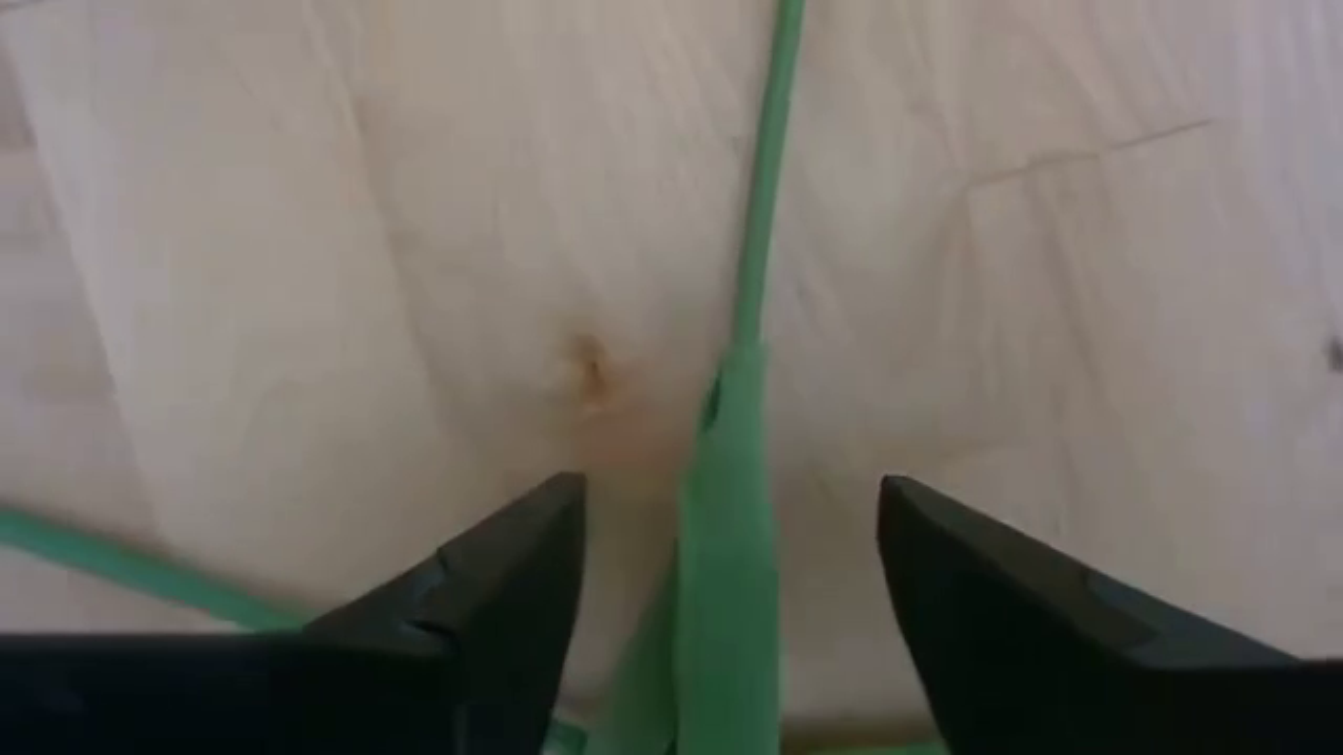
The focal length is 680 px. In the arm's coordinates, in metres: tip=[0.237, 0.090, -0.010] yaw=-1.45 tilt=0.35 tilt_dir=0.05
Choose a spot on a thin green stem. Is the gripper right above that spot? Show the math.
Thin green stem: at (750, 250)
Spot straight below the gripper: (740, 494)
Error right in the image ≈ 0.002 m
Error up in the image ≈ 0.041 m
Image right, in the arm's axes = (cos(yaw), sin(yaw)) = (cos(-1.45), sin(-1.45)) = (0.121, -0.993)
Image up, in the arm's axes = (-sin(yaw), cos(yaw)) = (0.993, 0.121)
Move = error right × image right + error up × image up = 0.002 × (0.121, -0.993) + 0.041 × (0.993, 0.121) = (0.041, 0.003) m
Target = tip + move = (0.237, 0.090) + (0.041, 0.003) = (0.278, 0.093) m
Length of the move = √(0.041² + 0.003²) = 0.041 m
Lined up (within 0.02 m)? 0.041 ≥ 0.02, so no
